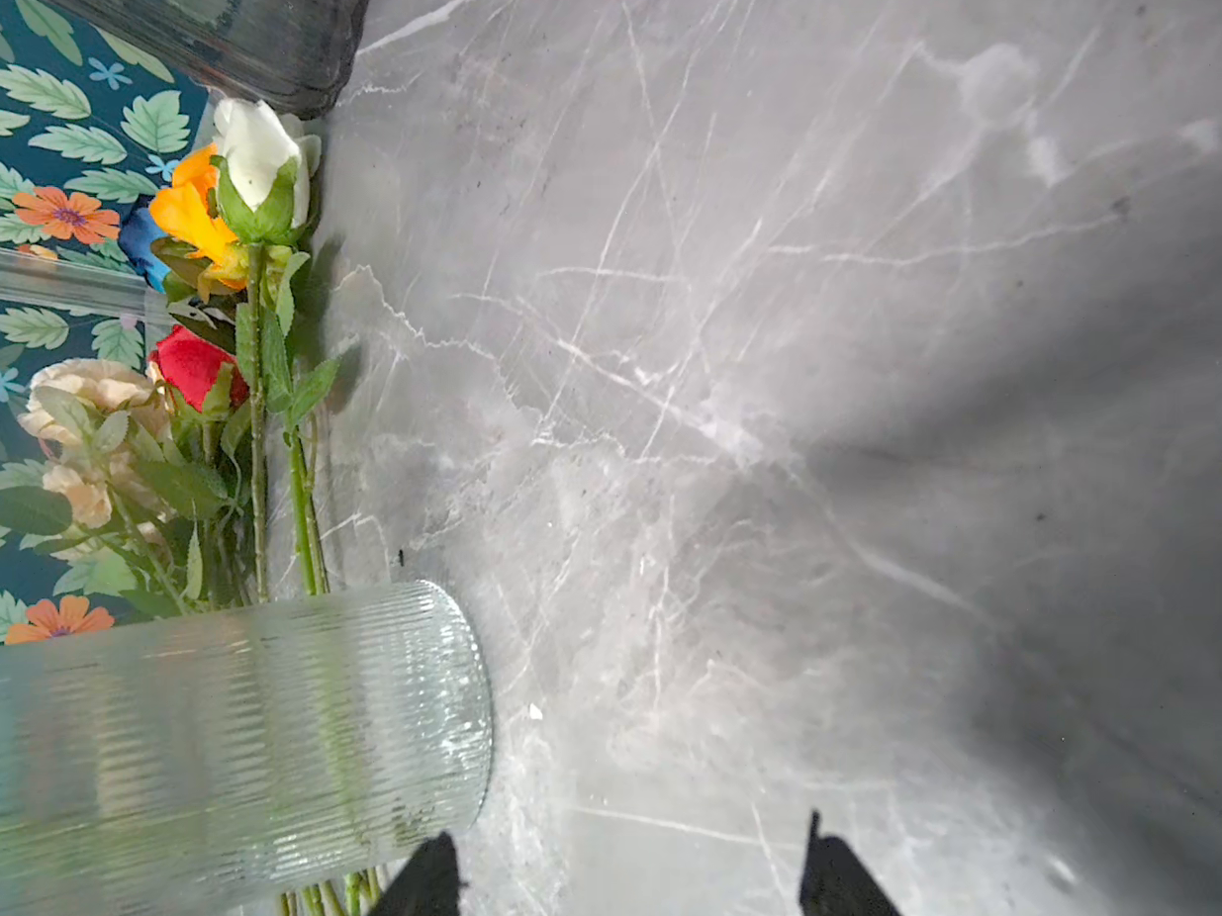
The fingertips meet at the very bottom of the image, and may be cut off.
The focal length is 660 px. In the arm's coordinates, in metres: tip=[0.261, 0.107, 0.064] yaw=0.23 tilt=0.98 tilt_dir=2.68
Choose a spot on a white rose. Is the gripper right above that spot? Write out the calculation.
White rose: at (261, 137)
Going straight down, the gripper lands at: (826, 785)
Offset right in the picture ≈ -0.265 m
Offset up in the picture ≈ 0.228 m
Picture right, in the arm's axes = (cos(yaw), sin(yaw)) = (cos(0.23), sin(0.23)) = (0.974, 0.228)
Picture up, in the arm's axes = (-sin(yaw), cos(yaw)) = (-0.228, 0.974)
Move = offset right × picture right + offset up × picture up = -0.265 × (0.974, 0.228) + 0.228 × (-0.228, 0.974) = (-0.310, 0.162) m
Target = tip + move = (0.261, 0.107) + (-0.310, 0.162) = (-0.049, 0.269) m
Length of the move = √((-0.310)² + 0.162²) = 0.350 m
Lined up (within 0.02 m)? 0.350 ≥ 0.02, so no
